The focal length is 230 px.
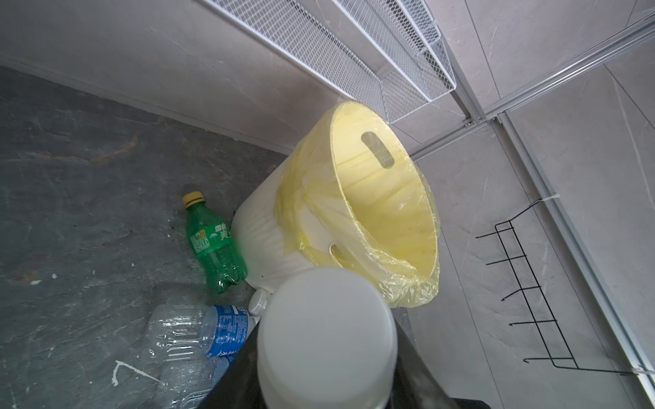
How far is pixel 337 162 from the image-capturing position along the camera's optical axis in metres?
0.478

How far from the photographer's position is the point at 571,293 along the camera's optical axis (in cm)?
56.9

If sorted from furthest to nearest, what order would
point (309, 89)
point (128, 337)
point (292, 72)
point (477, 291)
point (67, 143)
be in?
point (477, 291) > point (309, 89) > point (292, 72) > point (67, 143) > point (128, 337)

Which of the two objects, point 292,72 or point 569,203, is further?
point 569,203

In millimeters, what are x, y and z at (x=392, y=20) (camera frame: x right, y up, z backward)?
(106, 260, -368)

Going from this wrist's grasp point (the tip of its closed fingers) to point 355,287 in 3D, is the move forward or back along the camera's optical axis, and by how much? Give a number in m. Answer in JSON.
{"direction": "back", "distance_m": 0.023}

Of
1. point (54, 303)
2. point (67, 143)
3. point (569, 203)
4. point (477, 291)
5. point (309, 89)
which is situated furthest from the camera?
point (477, 291)

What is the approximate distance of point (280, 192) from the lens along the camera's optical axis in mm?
309

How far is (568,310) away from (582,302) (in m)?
0.035

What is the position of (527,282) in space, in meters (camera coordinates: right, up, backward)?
(0.549, -0.227, -0.627)

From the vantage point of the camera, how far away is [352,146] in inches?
17.55

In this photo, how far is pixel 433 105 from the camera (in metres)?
0.645

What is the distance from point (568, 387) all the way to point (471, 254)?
33.6cm

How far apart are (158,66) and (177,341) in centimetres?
39.6

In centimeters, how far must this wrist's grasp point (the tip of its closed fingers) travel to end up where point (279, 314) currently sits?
3.7

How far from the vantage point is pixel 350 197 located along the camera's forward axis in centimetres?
51.7

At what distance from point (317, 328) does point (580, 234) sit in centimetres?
81.1

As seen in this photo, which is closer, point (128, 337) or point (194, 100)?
point (128, 337)

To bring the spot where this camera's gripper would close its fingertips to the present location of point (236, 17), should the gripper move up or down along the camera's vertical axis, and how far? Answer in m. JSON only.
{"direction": "up", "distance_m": 0.218}

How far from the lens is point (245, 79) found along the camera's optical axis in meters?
0.442

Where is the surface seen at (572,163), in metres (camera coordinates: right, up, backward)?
(0.637, 0.073, -0.593)

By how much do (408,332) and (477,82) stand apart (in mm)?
730

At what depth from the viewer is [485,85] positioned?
2.013 ft

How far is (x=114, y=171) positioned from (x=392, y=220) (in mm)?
476

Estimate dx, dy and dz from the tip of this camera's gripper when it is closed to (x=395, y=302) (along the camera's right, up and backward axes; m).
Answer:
(0.083, -0.072, -0.181)

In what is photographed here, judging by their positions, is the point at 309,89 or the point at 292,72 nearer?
the point at 292,72

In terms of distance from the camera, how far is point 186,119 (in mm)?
465
